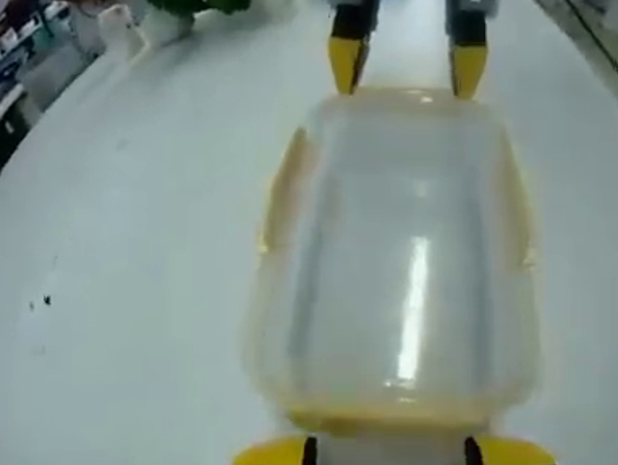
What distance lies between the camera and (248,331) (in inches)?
7.93

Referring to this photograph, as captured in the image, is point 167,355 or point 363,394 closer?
point 363,394

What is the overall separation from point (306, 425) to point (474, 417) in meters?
0.089

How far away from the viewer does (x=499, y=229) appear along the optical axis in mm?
204

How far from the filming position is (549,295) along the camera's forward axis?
0.169m

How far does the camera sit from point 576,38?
6.486 feet

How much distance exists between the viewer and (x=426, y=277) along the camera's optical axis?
19.6cm

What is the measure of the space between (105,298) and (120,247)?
49 millimetres

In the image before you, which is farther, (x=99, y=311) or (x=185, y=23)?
(x=185, y=23)

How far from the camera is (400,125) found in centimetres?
28.3

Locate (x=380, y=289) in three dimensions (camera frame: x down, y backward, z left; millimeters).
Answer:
(33, -198, -42)

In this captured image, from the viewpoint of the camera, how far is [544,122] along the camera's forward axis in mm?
260

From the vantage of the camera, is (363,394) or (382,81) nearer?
(363,394)

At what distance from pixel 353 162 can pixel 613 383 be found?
242 millimetres

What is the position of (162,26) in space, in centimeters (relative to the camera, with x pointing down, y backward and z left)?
(-43.5, -58.6, 33.6)

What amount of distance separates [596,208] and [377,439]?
23.2 cm

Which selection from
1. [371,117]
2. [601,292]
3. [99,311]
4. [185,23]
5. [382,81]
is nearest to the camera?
[601,292]

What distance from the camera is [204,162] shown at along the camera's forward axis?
308 millimetres

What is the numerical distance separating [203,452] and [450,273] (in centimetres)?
18.5

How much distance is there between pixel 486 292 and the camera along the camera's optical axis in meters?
0.181

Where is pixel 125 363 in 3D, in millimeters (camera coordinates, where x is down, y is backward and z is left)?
(85, -208, 137)

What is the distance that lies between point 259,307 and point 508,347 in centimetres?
15.0

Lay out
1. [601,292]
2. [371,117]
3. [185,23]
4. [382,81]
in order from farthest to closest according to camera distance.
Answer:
[185,23], [382,81], [371,117], [601,292]
